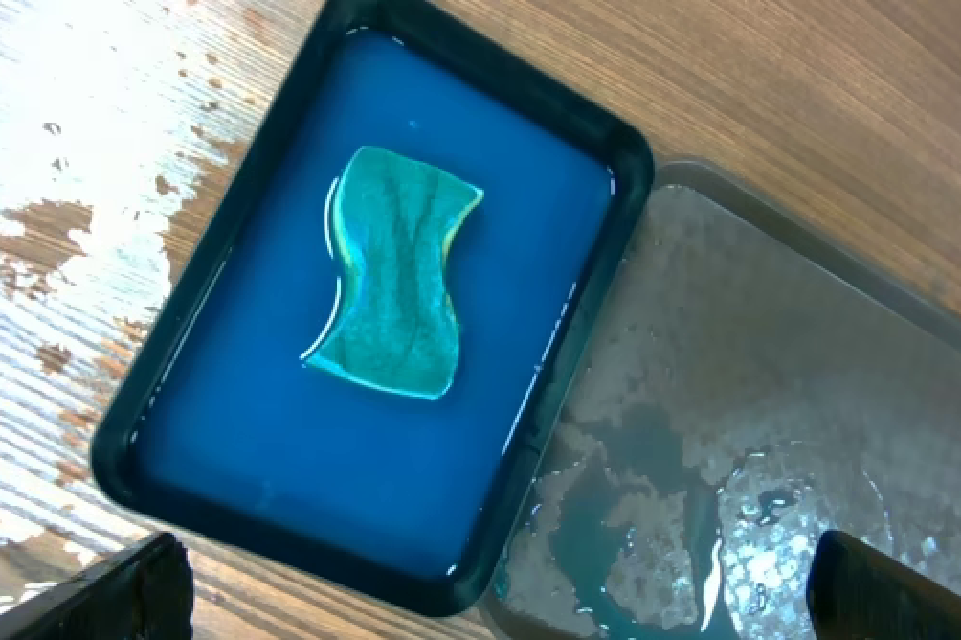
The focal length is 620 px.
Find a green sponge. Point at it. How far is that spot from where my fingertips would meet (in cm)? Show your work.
Where the fingertips would meet: pixel (493, 566), depth ≈ 9.5 cm
Green sponge: pixel (399, 204), depth ≈ 30.2 cm
Ahead = object depth - fingertip depth = 30.2 - 9.5 = 20.7 cm
Right of the fingertips ≈ -4.8 cm
Down from the fingertips ≈ -10.3 cm
Distance = √(ahead² + right² + down²) = √(20.7² + (-4.8)² + (-10.3)²) = 23.6 cm
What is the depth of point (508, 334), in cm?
34.2
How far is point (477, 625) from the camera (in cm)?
33.6
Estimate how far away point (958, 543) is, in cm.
43.0
